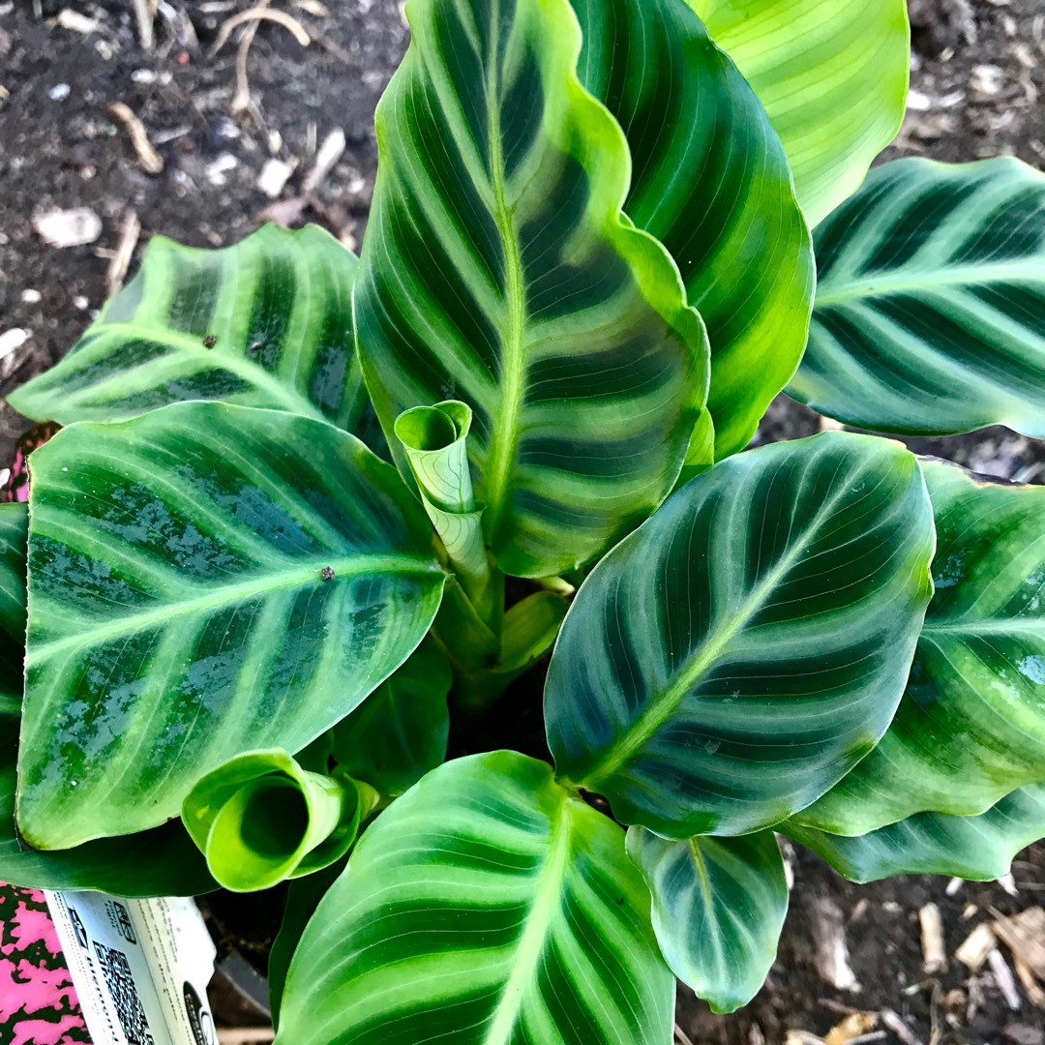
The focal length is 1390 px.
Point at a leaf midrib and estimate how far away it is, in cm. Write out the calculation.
Position in the image: (233, 596)
Opposite edges: (26, 652), (436, 564)
Span in the image = √((436 - 26)² + (652 - 564)²) = 419 px
True span ≈ 10.1 cm
Depth = focal length · true span / span in the image = 1390 · 10.1 / 419 = 33.5 cm
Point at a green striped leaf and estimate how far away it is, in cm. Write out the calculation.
Position in the image: (203, 603)
Opposite edges: (17, 807), (366, 449)
Span in the image = √((366 - 17)² + (807 - 449)²) = 500 px
True span ≈ 11.8 cm
Depth = focal length · true span / span in the image = 1390 · 11.8 / 500 = 32.8 cm
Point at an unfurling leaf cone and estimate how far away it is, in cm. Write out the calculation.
Position in the image: (272, 820)
Opposite edges: (186, 827), (373, 807)
Span in the image = √((373 - 186)² + (827 - 807)²) = 188 px
True span ≈ 4.0 cm
Depth = focal length · true span / span in the image = 1390 · 4.0 / 188 = 29.6 cm
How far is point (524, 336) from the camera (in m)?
0.321
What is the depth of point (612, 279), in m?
0.290
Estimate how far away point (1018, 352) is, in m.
0.397
